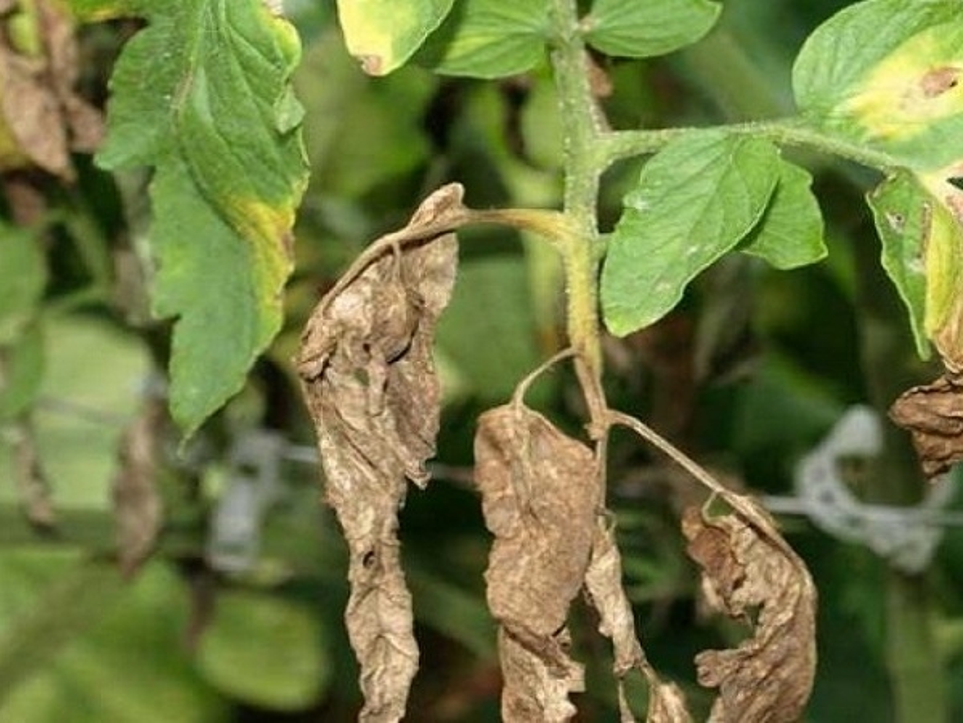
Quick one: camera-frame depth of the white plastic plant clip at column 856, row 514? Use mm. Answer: 723 mm
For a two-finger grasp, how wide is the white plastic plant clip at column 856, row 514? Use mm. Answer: 26 mm
